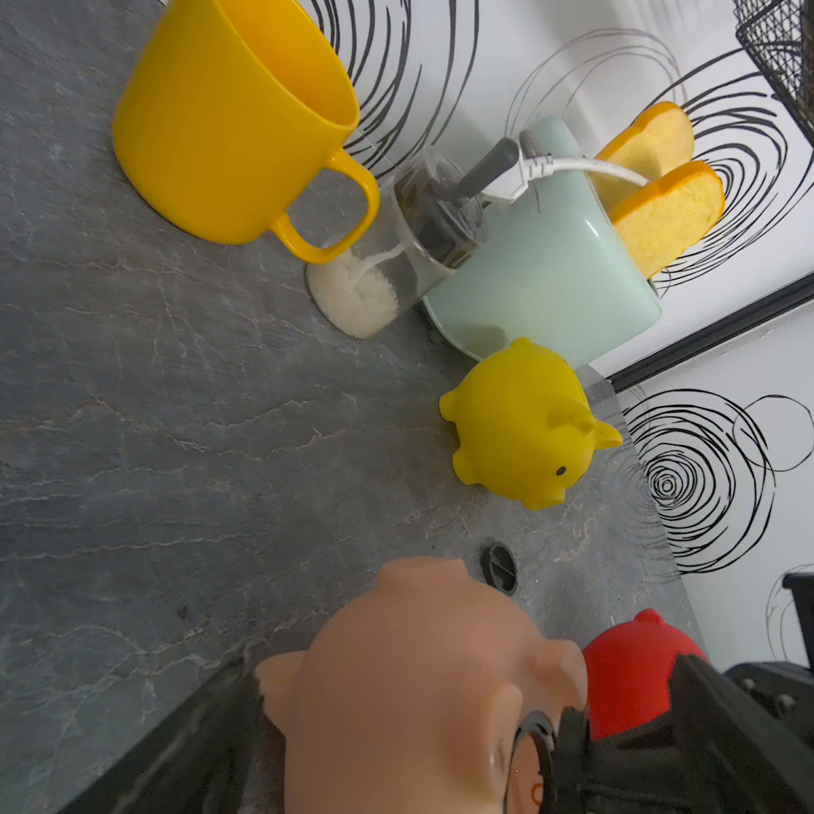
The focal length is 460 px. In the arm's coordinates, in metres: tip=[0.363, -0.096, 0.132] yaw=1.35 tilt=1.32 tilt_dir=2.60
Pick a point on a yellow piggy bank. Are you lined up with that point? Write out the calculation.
Yellow piggy bank: pixel (531, 433)
Going straight down, the gripper lands at: (173, 728)
Offset right in the image ≈ 0.142 m
Offset up in the image ≈ 0.167 m
Image right, in the arm's axes = (cos(yaw), sin(yaw)) = (cos(1.35), sin(1.35)) = (0.219, 0.976)
Image up, in the arm's axes = (-sin(yaw), cos(yaw)) = (-0.976, 0.219)
Move = offset right * image right + offset up * image up = 0.142 * (0.219, 0.976) + 0.167 * (-0.976, 0.219) = (-0.132, 0.175) m
Goal = tip + move = (0.363, -0.096) + (-0.132, 0.175) = (0.231, 0.079) m
Distance to move = sqrt((-0.132)^2 + 0.175^2) = 0.219 m
Lined up (within 0.02 m)? 0.219 >= 0.02, so no
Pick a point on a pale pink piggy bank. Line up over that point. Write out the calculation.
Pale pink piggy bank: pixel (400, 705)
Going straight down, the gripper lands at: (173, 728)
Offset right in the image ≈ 0.027 m
Offset up in the image ≈ 0.002 m
Image right, in the arm's axes = (cos(yaw), sin(yaw)) = (cos(1.35), sin(1.35)) = (0.219, 0.976)
Image up, in the arm's axes = (-sin(yaw), cos(yaw)) = (-0.976, 0.219)
Move = offset right * image right + offset up * image up = 0.027 * (0.219, 0.976) + 0.002 * (-0.976, 0.219) = (0.004, 0.027) m
Goal = tip + move = (0.363, -0.096) + (0.004, 0.027) = (0.367, -0.069) m
Distance to move = sqrt(0.004^2 + 0.027^2) = 0.027 m
Lined up already (within 0.02 m)? 0.027 >= 0.02, so no
